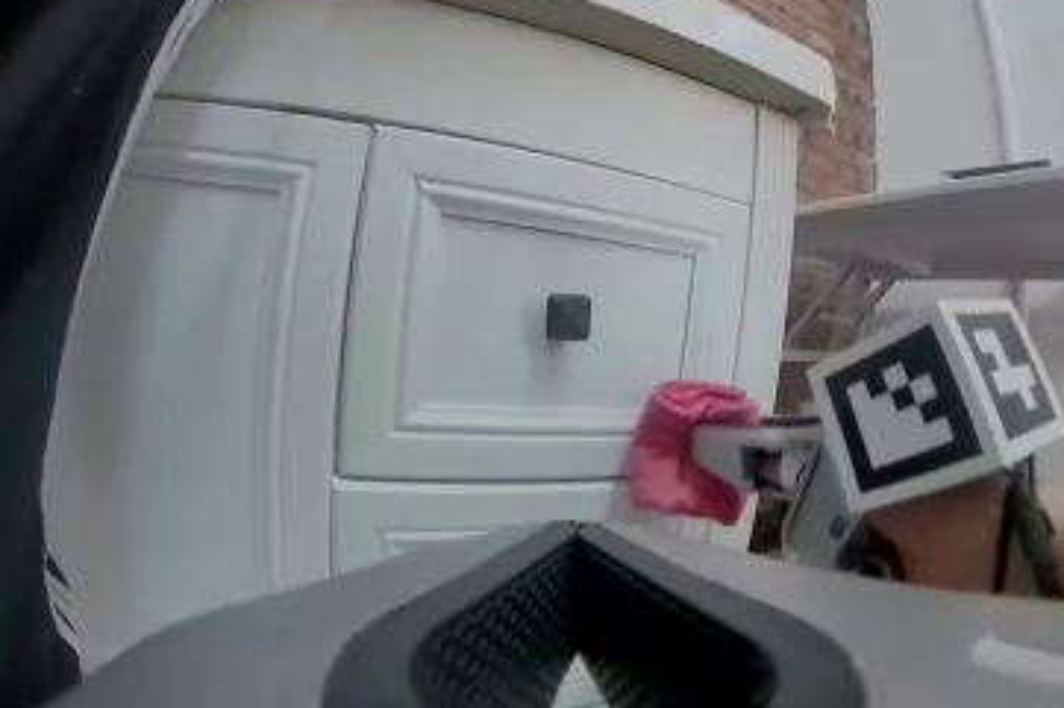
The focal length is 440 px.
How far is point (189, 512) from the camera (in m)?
0.22
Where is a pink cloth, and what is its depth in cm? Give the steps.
Pixel: (665, 477)
Endpoints: (680, 511), (702, 383)
Size in the image = √((702 − 680)² + (511 − 383)²) = 130 px
True size ≈ 8.7 cm
Depth = focal length × true size / size in the image = 440 × 8.7 / 130 = 29.4 cm
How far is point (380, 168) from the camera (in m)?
0.26
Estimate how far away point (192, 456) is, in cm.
22.5
